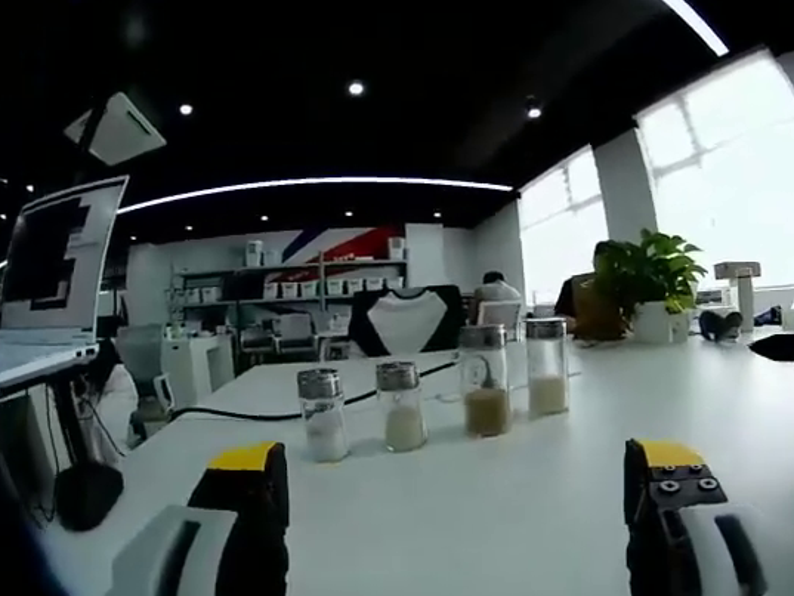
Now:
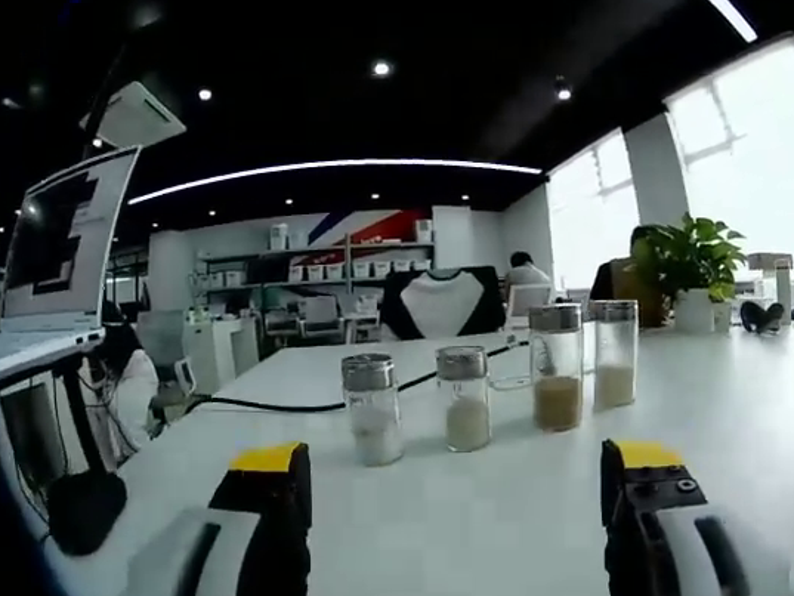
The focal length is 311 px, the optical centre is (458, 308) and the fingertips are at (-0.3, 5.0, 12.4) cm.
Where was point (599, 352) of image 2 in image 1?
[531, 366]
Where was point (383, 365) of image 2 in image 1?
[329, 377]
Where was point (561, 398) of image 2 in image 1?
[491, 407]
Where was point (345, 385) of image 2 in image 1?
[300, 394]
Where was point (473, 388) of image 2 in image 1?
[409, 398]
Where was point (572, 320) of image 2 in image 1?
[495, 338]
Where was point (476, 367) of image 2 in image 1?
[409, 380]
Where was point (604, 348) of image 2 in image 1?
[535, 362]
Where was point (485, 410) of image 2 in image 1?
[419, 416]
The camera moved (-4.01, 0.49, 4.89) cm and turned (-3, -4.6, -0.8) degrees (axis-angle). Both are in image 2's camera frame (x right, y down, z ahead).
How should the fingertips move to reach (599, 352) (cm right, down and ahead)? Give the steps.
Same point in image 1: (531, 366)
Lens distortion: too large to triangulate
Estimated depth ~ 33.3 cm
Right of the camera ~ 16.4 cm
Down from the camera ~ 5.1 cm
From the fingertips = (right, down, depth) - fingertips = (16.4, 5.1, 33.3) - (-0.3, 5.0, 12.4) = (16.7, 0.1, 20.9) cm
Between the fingers? no
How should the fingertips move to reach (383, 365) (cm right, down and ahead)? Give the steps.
Same point in image 1: (329, 377)
Lens distortion: too large to triangulate
Estimated depth ~ 23.3 cm
Right of the camera ~ -5.8 cm
Down from the camera ~ 4.4 cm
From the fingertips = (right, down, depth) - fingertips = (-5.8, 4.4, 23.3) - (-0.3, 5.0, 12.4) = (-5.5, -0.6, 10.9) cm
Between the fingers? no
